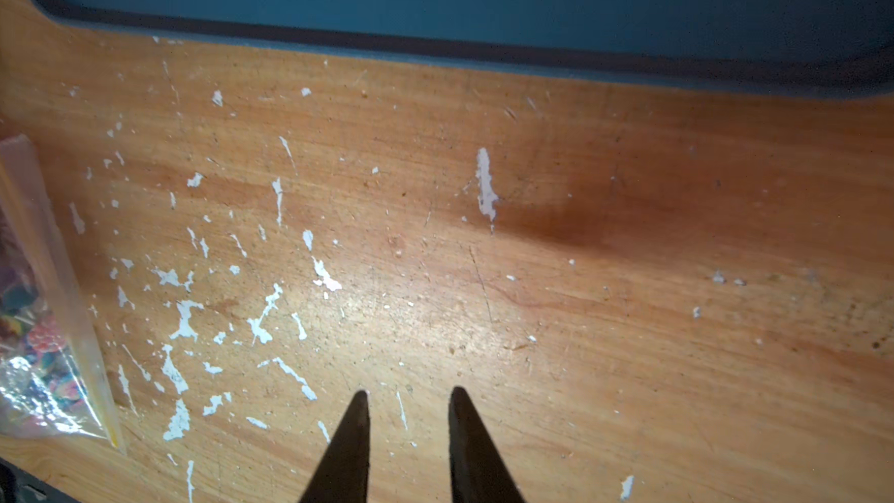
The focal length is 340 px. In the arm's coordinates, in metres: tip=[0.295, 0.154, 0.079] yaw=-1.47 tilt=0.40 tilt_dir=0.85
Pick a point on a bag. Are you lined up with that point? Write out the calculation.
Bag: pixel (28, 286)
Going straight down, the gripper lands at: (452, 304)
Gap right in the picture ≈ -0.271 m
Gap up in the picture ≈ -0.017 m, after correcting for the viewing angle (in raw pixels, the point is above the landing spot)
Picture right, in the arm's axes = (cos(yaw), sin(yaw)) = (cos(-1.47), sin(-1.47)) = (0.101, -0.995)
Picture up, in the arm's axes = (-sin(yaw), cos(yaw)) = (0.995, 0.101)
Move = gap right * picture right + gap up * picture up = -0.271 * (0.101, -0.995) + (-0.017) * (0.995, 0.101) = (-0.044, 0.268) m
Target = tip + move = (0.295, 0.154) + (-0.044, 0.268) = (0.251, 0.422) m
Length of the move = sqrt((-0.044)^2 + 0.268^2) = 0.272 m
Lined up (within 0.02 m)? 0.272 >= 0.02, so no
